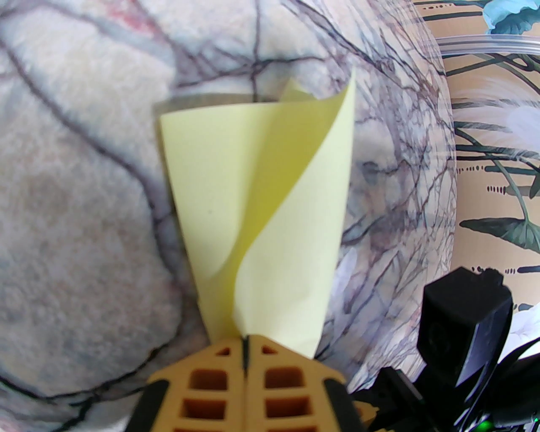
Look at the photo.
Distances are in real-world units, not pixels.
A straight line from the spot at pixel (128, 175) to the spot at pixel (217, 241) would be 0.03 meters long.
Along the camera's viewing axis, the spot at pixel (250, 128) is 0.09 meters out.
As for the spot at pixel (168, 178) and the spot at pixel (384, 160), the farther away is the spot at pixel (384, 160).
